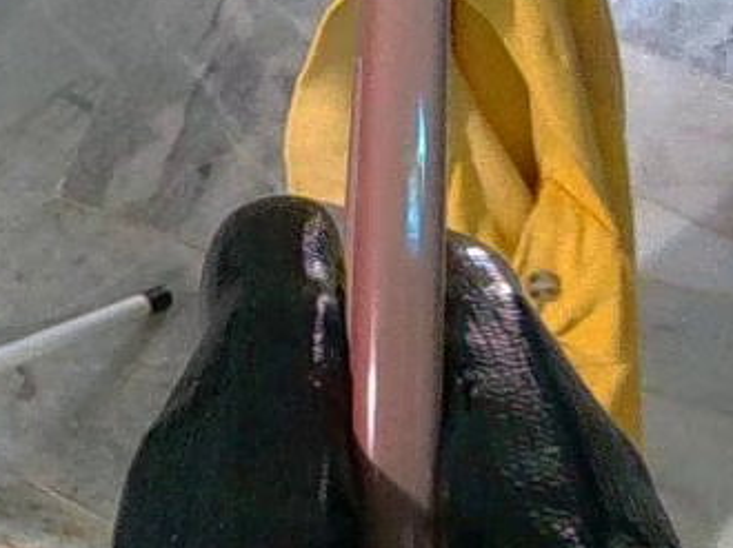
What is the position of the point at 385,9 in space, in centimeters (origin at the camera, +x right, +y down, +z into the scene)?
(0.2, -2.3, 7.7)

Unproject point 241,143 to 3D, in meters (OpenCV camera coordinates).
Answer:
(-0.161, -0.167, 1.119)

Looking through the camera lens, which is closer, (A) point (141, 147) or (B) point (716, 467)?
(B) point (716, 467)

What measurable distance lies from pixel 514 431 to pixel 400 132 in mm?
26

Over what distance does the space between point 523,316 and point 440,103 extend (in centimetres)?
1.9

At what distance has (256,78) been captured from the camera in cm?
119.3

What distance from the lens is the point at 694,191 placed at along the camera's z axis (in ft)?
3.265

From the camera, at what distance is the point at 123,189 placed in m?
1.096

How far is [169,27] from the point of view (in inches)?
50.74

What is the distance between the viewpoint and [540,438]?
63mm

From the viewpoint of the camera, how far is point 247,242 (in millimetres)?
83

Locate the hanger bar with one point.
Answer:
[405, 107]

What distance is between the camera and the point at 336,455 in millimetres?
63

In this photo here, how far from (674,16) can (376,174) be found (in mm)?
1213

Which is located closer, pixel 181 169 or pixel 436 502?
pixel 436 502

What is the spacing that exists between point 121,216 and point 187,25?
1.217 ft

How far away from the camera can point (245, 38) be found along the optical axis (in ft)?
4.089
